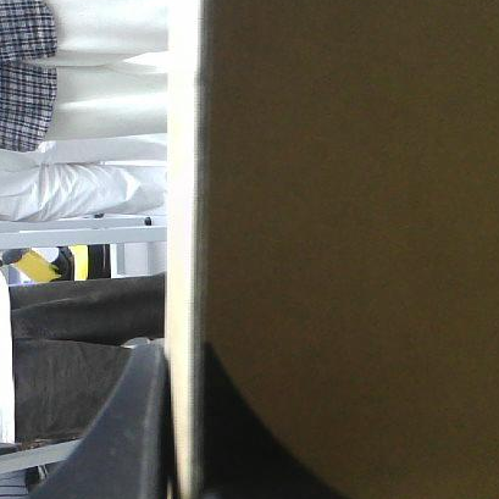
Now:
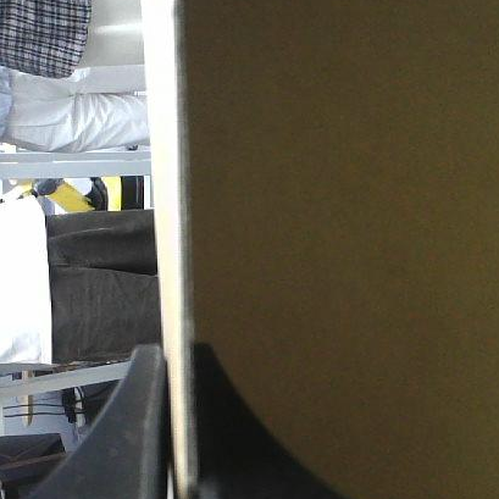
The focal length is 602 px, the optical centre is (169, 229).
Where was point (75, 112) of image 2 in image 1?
[40, 182]
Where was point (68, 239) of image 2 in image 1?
[32, 311]
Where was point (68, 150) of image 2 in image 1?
[34, 220]
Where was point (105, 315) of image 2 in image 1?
[70, 388]
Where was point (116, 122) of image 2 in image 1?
[82, 191]
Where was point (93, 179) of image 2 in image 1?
[59, 248]
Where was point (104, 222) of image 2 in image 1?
[69, 292]
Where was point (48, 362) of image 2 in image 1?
[10, 441]
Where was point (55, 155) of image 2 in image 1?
[20, 225]
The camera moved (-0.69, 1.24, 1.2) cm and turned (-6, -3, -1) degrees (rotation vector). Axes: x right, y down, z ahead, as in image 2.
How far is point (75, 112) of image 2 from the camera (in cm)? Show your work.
Match in image 1: (40, 182)
Lens distortion: small
Corrected for the turn = (40, 182) rotated by (6, 3, 1) degrees = (72, 117)
Parallax in y = 117 - 112 = 5 px, too small to triangulate
Depth: about 164.4 cm
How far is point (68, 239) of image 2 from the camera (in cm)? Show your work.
Match in image 1: (32, 311)
Lens distortion: small
Corrected for the turn = (32, 311) rotated by (6, 3, 1) degrees = (65, 245)
Parallax in y = 245 - 239 = 6 px, too small to triangulate
Depth: about 131.5 cm
